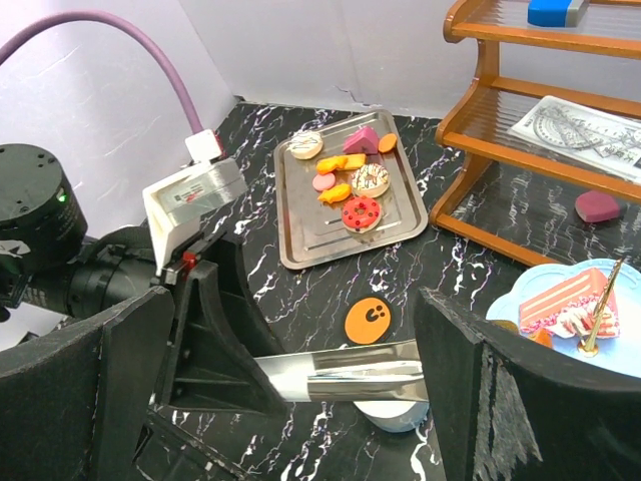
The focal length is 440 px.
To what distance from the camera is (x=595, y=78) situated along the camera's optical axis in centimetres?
62.9

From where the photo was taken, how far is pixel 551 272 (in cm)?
38.4

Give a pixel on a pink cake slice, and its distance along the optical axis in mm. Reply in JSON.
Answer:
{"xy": [563, 299], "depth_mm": 345}

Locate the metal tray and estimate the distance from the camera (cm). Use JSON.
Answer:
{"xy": [307, 245], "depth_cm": 76.9}

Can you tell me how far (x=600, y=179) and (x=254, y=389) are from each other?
43.9 cm

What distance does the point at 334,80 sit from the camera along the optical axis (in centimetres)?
93.9

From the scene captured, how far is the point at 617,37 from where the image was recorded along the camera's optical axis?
424mm

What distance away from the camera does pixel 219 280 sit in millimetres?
308

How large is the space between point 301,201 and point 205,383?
22.97 inches

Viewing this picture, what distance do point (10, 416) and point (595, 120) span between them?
2.071ft

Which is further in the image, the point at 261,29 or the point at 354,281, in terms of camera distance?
the point at 261,29

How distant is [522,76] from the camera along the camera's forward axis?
0.66m

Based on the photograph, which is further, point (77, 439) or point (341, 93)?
point (341, 93)

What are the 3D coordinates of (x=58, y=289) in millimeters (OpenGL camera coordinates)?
(-166, -31, -269)

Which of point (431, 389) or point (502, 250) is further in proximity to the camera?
point (502, 250)

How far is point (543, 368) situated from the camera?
78mm

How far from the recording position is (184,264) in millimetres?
259

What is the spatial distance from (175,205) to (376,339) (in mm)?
445

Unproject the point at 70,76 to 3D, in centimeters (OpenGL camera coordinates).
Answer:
(-47.3, 31.0, -80.9)
